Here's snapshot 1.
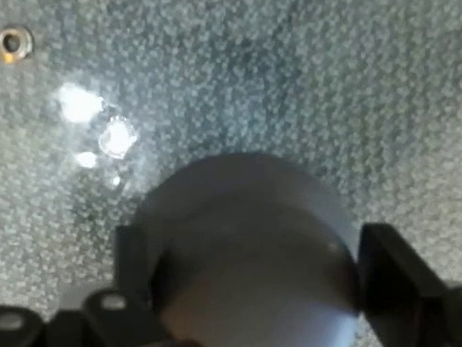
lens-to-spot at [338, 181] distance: 21.6 centimeters
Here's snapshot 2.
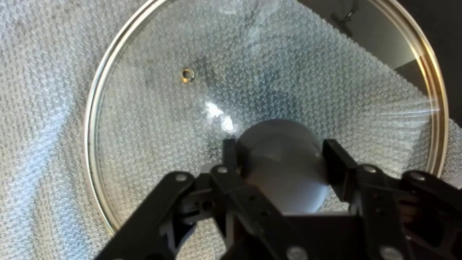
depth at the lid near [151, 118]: 19.5 centimeters
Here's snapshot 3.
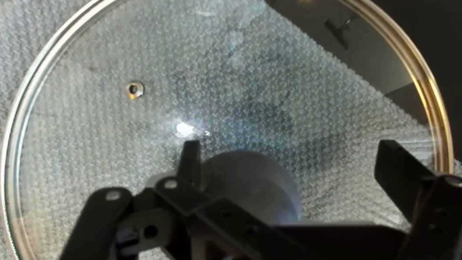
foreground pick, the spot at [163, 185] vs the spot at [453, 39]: the spot at [163, 185]
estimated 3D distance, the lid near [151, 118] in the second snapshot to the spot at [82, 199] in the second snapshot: 8.5 centimeters
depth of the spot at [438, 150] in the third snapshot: 20.1 centimeters
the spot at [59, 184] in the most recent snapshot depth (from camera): 19.6 centimeters
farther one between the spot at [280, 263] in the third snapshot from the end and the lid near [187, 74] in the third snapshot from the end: the lid near [187, 74] in the third snapshot from the end
